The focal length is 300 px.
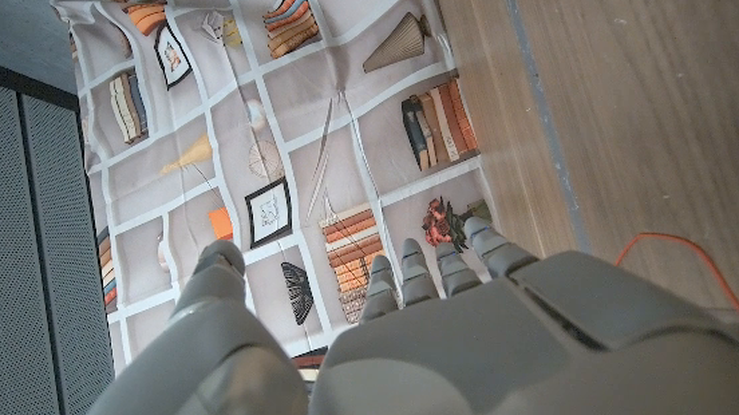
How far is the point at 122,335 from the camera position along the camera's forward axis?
0.637 metres

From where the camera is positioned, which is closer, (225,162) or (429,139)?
(429,139)

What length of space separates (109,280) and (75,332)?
78.6 cm

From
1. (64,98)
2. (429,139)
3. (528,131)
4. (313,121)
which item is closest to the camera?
(528,131)

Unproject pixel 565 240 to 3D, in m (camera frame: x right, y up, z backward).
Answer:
(0.177, -0.028, -0.268)

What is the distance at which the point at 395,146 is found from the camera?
1.793ft

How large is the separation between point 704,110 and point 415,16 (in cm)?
52.4

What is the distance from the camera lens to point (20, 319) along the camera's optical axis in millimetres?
1005

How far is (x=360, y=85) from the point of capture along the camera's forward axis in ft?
1.928

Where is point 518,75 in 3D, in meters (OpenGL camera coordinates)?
(0.140, 0.113, -0.287)

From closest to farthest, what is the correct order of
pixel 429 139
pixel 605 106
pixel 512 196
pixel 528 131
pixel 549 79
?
pixel 605 106
pixel 549 79
pixel 528 131
pixel 512 196
pixel 429 139

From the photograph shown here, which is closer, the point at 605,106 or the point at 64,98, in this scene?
the point at 605,106

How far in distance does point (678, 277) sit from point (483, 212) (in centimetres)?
35.9

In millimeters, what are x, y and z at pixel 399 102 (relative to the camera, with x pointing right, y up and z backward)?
(54, 173, -547)

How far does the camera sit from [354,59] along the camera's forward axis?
60.1 cm

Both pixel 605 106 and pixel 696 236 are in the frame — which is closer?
pixel 696 236

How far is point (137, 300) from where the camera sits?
2.098 feet

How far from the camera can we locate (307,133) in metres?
0.600

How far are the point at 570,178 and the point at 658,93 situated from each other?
10.4 cm

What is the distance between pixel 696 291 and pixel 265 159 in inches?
23.88

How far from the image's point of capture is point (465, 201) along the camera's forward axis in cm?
51.6

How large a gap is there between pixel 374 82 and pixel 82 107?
0.729 meters

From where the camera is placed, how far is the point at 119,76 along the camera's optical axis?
2.409ft
